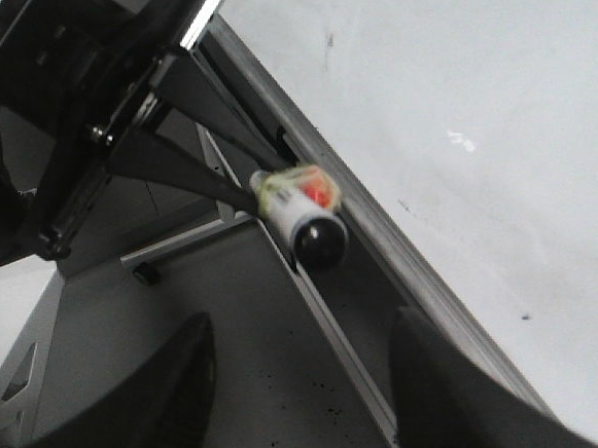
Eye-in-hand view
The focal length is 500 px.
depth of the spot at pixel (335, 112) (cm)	36.9
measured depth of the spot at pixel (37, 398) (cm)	48.8
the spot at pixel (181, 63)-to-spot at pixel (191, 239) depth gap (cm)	117.4
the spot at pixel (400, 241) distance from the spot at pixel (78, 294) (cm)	124.6
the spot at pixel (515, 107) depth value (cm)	27.2
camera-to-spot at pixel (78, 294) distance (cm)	136.0
